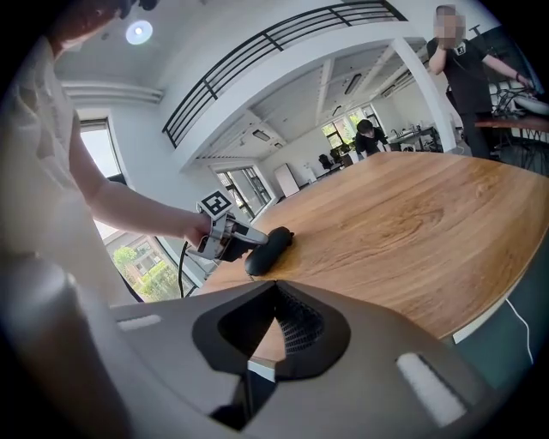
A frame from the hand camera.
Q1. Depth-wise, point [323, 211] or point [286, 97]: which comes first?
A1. point [323, 211]

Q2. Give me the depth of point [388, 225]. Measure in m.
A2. 0.205

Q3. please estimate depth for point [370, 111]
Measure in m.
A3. 3.292

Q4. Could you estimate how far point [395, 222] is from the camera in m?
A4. 0.200

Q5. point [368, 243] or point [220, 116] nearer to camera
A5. point [368, 243]

